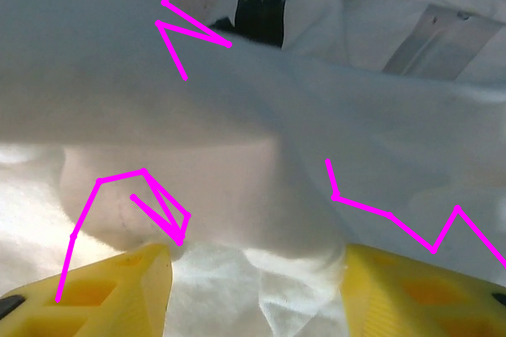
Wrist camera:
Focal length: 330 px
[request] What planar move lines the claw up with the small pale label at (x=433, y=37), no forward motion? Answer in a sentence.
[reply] To line the gripper up with the small pale label at (x=433, y=37), it should move 106 millimetres right and 40 millimetres up.
